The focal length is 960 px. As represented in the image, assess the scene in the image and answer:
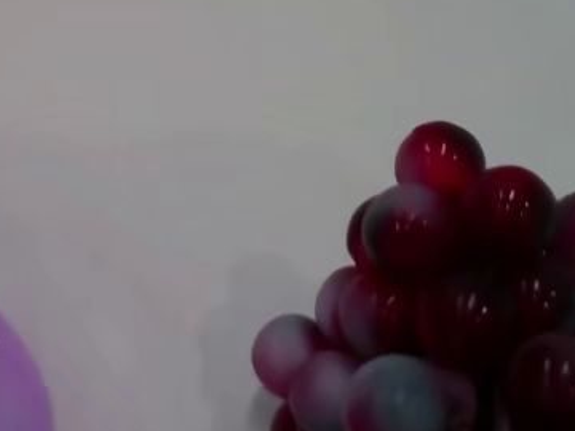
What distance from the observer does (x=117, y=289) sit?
0.254m

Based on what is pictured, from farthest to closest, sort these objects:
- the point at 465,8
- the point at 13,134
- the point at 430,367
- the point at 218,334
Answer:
the point at 465,8
the point at 13,134
the point at 218,334
the point at 430,367

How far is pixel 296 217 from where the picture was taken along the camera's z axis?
0.275 m

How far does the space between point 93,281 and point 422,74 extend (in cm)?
13.3

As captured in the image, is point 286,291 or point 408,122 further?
point 408,122

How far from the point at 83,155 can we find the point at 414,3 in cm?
13.5

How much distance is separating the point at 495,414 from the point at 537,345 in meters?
0.016

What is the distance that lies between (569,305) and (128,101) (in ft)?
0.529

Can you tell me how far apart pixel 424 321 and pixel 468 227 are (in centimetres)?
2.0

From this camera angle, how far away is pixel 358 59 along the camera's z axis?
1.059 feet

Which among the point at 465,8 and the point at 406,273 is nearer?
the point at 406,273

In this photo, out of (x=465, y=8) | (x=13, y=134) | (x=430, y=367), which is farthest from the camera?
(x=465, y=8)

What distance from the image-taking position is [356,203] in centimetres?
28.0

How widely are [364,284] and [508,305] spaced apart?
0.029 meters

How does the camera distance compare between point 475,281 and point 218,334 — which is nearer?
point 475,281

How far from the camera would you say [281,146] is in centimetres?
29.3

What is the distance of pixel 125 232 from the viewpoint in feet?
0.875

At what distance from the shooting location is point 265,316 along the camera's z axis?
0.252 m

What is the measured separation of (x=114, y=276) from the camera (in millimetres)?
257

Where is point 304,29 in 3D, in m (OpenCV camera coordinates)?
(0.006, -0.064, 0.331)

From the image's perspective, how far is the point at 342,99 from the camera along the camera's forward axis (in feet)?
1.016

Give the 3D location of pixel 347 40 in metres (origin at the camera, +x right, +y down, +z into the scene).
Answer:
(0.021, -0.060, 0.329)

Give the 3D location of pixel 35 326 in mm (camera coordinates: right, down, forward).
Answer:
(-63, 28, 246)
